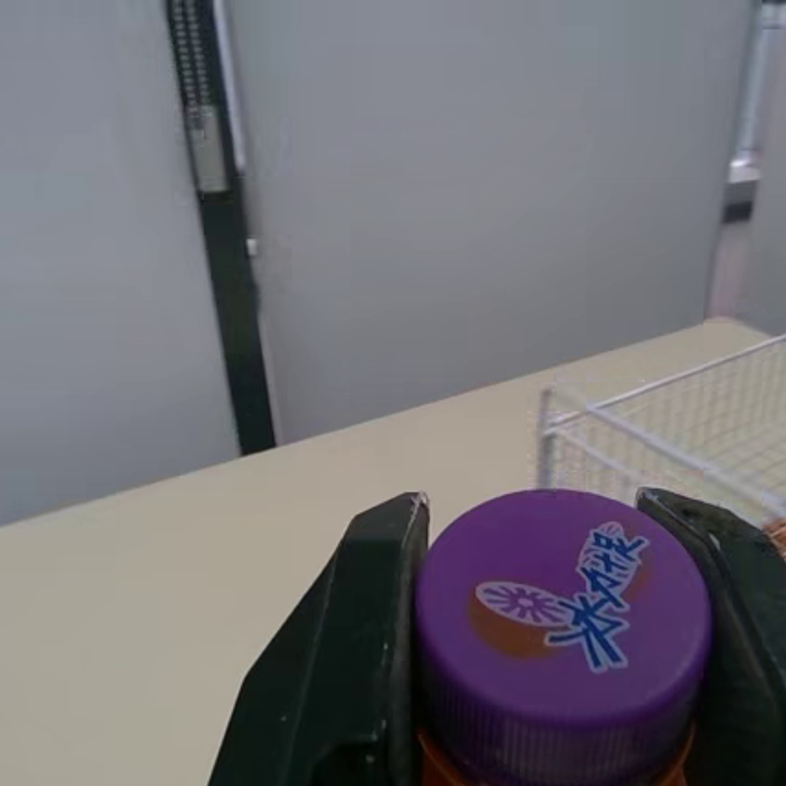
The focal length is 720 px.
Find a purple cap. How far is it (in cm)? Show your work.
Pixel: (564, 606)
Endpoints: (421, 654), (706, 654)
Size in pixels = 706 - 421 = 285 px
Actual size ≈ 2.7 cm
Depth = focal length · actual size / size in pixels = 720 · 2.7 / 285 = 6.8 cm
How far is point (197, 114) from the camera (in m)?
0.651
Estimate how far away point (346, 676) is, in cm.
6.0
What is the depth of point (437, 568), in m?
0.077
